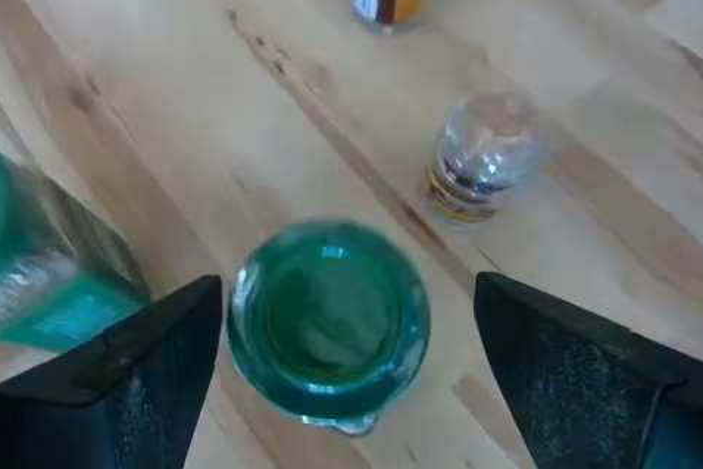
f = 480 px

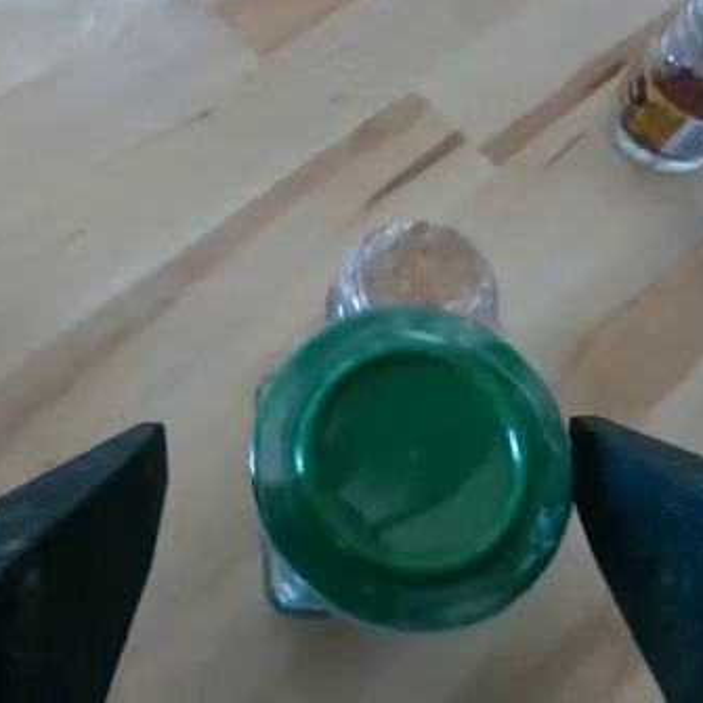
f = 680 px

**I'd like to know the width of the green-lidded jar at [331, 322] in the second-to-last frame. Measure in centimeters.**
4.4 centimetres

